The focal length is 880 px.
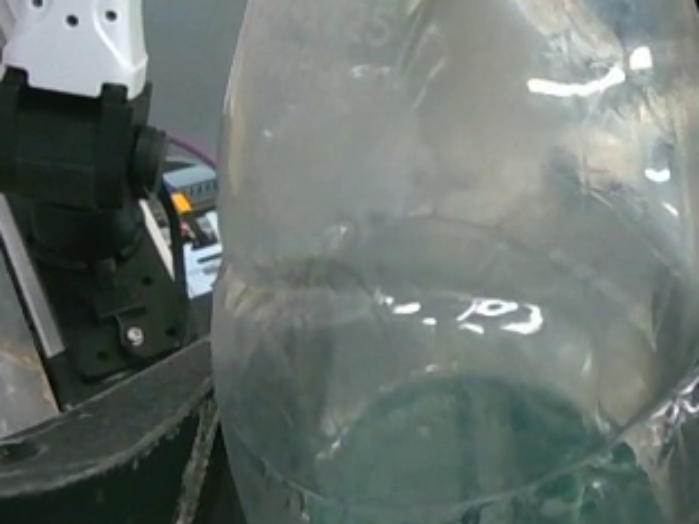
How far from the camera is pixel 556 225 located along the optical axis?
2.93 inches

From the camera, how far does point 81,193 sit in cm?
48.6

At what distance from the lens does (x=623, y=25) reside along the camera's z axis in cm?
7.5

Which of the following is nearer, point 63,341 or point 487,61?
point 487,61

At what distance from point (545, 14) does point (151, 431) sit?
0.051 meters

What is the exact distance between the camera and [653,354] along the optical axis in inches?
3.11

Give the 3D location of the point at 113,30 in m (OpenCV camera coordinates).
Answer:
(-0.117, -0.116, 0.453)

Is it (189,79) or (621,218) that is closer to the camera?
(621,218)

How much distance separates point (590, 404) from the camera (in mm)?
76

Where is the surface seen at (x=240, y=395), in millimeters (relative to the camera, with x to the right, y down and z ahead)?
(-10, 13, 90)

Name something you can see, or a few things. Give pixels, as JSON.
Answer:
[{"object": "clear bottle", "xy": [480, 180]}]

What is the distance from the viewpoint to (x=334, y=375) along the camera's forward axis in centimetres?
8.0

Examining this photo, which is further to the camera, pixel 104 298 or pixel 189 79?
pixel 189 79

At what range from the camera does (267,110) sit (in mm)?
83

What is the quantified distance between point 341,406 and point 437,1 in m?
0.036

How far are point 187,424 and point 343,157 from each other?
1.14 inches

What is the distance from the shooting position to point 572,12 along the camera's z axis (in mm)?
73
